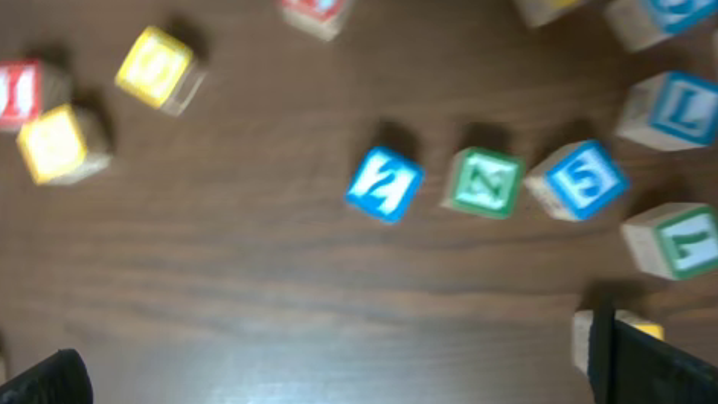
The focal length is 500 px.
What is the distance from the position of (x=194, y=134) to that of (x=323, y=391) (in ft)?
0.546

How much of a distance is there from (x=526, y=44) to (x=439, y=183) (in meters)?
0.091

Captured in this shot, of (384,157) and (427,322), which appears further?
(427,322)

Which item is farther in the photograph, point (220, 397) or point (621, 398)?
point (220, 397)

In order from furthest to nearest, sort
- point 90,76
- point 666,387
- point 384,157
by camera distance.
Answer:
point 90,76, point 384,157, point 666,387

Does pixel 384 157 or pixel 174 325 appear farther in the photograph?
pixel 174 325

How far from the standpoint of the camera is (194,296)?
284 mm

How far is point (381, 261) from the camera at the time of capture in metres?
0.284

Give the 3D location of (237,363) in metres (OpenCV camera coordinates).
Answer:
(-0.072, 0.094, 0.285)

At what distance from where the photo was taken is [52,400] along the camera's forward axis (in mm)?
81

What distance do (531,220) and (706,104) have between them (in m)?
0.099

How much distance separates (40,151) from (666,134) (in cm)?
32.3

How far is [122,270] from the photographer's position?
11.17 inches

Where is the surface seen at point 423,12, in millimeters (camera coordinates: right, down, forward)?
(36, -107, 282)

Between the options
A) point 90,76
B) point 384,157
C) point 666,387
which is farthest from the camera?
point 90,76

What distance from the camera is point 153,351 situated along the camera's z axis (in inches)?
11.21

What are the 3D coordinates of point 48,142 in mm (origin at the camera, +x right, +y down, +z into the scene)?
(-166, -32, 252)

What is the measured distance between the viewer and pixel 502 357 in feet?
0.936

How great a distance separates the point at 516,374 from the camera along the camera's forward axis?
28.6 cm

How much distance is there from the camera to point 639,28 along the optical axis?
0.266 metres

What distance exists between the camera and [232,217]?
283mm

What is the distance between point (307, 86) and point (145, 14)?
10.5 cm

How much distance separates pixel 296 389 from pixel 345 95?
172mm
